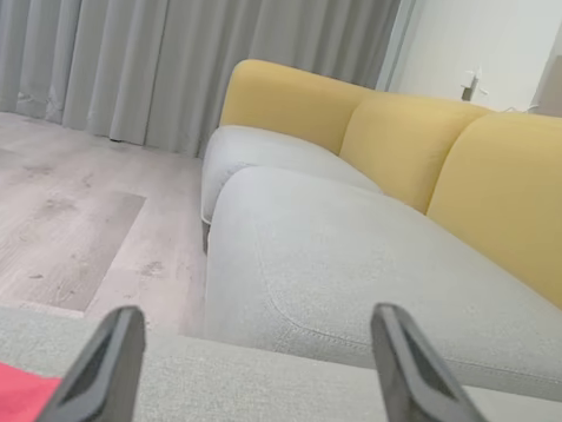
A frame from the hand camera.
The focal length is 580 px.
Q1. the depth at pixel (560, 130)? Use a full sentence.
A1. In this image, the depth of pixel (560, 130) is roughly 1.29 m.

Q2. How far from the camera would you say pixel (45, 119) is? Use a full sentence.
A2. Pixel (45, 119) is at a depth of 3.54 m.

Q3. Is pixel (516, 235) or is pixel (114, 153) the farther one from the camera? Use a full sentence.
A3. Depth comparison of pixel (516, 235) and pixel (114, 153): the farther is pixel (114, 153).

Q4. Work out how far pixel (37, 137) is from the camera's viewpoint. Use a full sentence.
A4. In this image, the depth of pixel (37, 137) is roughly 2.98 m.

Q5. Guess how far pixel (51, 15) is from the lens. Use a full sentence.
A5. Looking through the camera, pixel (51, 15) is about 3.43 m away.

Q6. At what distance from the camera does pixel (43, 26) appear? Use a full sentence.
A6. The scene depth at pixel (43, 26) is 3.44 m.

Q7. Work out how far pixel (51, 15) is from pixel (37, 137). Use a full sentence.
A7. From pixel (51, 15) to pixel (37, 137) it is 0.88 m.

